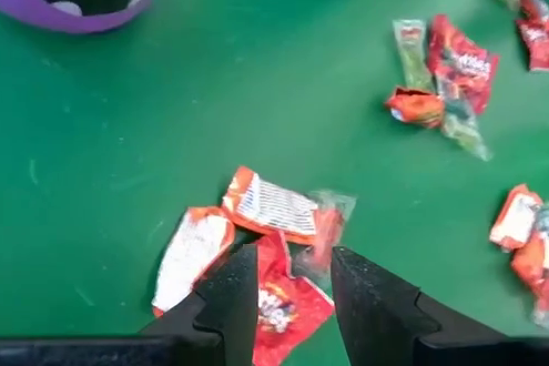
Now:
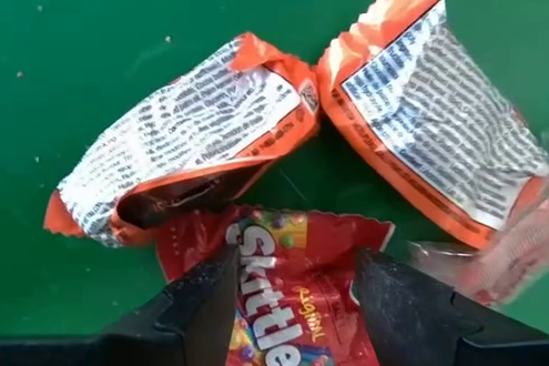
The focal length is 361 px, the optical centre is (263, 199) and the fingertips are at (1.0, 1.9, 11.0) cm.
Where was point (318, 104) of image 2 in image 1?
[231, 220]
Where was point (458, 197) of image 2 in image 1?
[294, 229]
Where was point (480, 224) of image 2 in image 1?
[307, 235]
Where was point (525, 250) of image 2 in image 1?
[326, 236]
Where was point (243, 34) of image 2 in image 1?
[189, 208]
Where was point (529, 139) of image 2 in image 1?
[305, 198]
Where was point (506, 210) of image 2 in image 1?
[313, 226]
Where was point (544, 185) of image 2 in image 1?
[318, 211]
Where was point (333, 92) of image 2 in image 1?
[234, 214]
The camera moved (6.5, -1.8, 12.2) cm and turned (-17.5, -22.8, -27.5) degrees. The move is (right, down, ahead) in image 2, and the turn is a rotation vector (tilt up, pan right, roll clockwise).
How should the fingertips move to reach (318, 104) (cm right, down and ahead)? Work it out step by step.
Match in image 1: (231, 220)
Lens distortion: small
With the camera's turn undone = (231, 220) rotated by (17.5, 22.8, 27.5) degrees = (396, 127)
Shift in x = 396 - 318 = 78 px
Pixels from centre = 396 - 263 = 133 px
Depth = (focal length * move right - pixels from centre * move ahead) / shift = (361 * 6.5 - 133 * 12.2) / 78 = (2346.5 - 1622.6) / 78 = 723.9 / 78 = 9.3 cm
Right of the camera = (x - centre x) * depth / focal length = (318 - 263) * 9.3 / 361 = 1.4 cm
Down from the camera = (y - centre y) * depth / focal length = (104 - 199) * 9.3 / 361 = -2.4 cm
From the fingertips = (right, down, depth) - fingertips = (1.4, -2.4, 9.3) - (1.0, 1.9, 11.0) = (0.4, -4.3, -1.7) cm
If I closed now, would that point be between the fingertips? no
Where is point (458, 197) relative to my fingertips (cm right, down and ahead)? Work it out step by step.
Match in image 1: (294, 229)
Lens distortion: small
With the camera's turn undone = (294, 229) rotated by (17.5, 22.8, 27.5) degrees = (457, 168)
Shift in y = 168 - 197 = -29 px
Pixels from centre = 168 - 199 = -31 px
Depth = (focal length * move down - pixels from centre * move ahead) / shift = (361 * (-1.8) - (-31) * 12.2) / (-29) = (-649.8 - (-378.2)) / (-29) = -271.6 / (-29) = 9.4 cm
Right of the camera = (x - centre x) * depth / focal length = (458 - 263) * 9.4 / 361 = 5.1 cm
Down from the camera = (y - centre y) * depth / focal length = (197 - 199) * 9.4 / 361 = -0.1 cm
From the fingertips = (right, down, depth) - fingertips = (5.1, -0.1, 9.4) - (1.0, 1.9, 11.0) = (4.1, -2.0, -1.6) cm
If I closed now, would that point be between the fingertips? no
